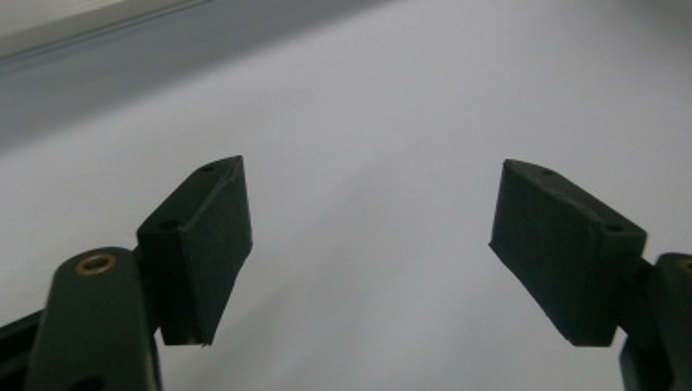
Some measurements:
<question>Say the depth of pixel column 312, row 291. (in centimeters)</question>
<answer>~15.1 centimeters</answer>
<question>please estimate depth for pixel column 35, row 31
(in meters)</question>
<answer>~0.174 meters</answer>
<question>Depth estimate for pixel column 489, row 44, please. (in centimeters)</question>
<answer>~24.9 centimeters</answer>
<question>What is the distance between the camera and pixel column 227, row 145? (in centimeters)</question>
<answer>~17.6 centimeters</answer>
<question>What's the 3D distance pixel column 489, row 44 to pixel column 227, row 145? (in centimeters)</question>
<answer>~17.6 centimeters</answer>
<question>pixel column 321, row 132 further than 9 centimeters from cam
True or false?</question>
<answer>true</answer>
